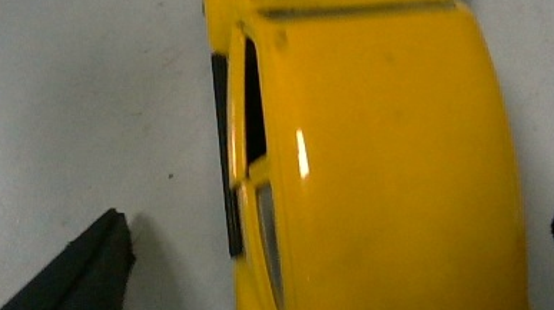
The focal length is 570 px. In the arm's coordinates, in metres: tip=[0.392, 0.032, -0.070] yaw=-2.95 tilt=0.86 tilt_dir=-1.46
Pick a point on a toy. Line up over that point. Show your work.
Toy: at (364, 167)
Where the gripper would land: (315, 215)
Offset right in the image ≈ 0.001 m
Offset up in the image ≈ 0.003 m
Image right, in the arm's axes = (cos(yaw), sin(yaw)) = (cos(-2.95), sin(-2.95)) = (-0.982, -0.190)
Image up, in the arm's axes = (-sin(yaw), cos(yaw)) = (0.190, -0.982)
Move = offset right × image right + offset up × image up = 0.001 × (-0.982, -0.190) + 0.003 × (0.190, -0.982) = (0.000, -0.003) m
Goal = tip + move = (0.392, 0.032) + (0.000, -0.003) = (0.392, 0.029) m
Length of the move = √(0.000² + (-0.003)²) = 0.003 m
Lined up before moving (within 0.02 m)? 0.003 < 0.02, so yes
